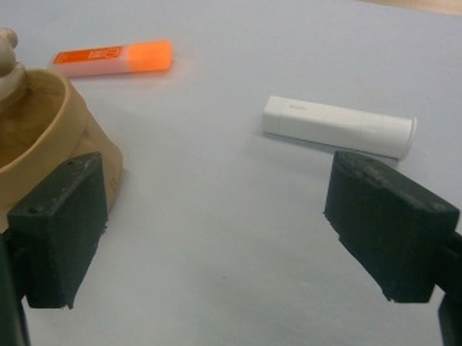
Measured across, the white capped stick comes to 2.6 cm.
